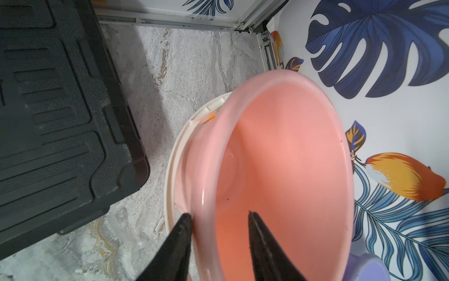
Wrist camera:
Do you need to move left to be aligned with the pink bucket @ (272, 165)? no
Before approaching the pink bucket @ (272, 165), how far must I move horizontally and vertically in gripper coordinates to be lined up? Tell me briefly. Go 6.0cm to the right and 2.7cm down.
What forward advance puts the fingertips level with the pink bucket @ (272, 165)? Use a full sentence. For the fingertips to be even with the pink bucket @ (272, 165), the arm must advance 8.9cm.
